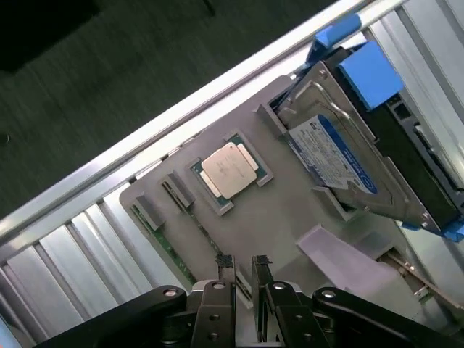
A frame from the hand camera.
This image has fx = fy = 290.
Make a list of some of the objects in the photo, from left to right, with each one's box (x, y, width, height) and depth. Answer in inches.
- gray plastic tray: [120, 77, 284, 216], 11.1 in
- silver computer processor: [202, 142, 55, 57], 10.5 in

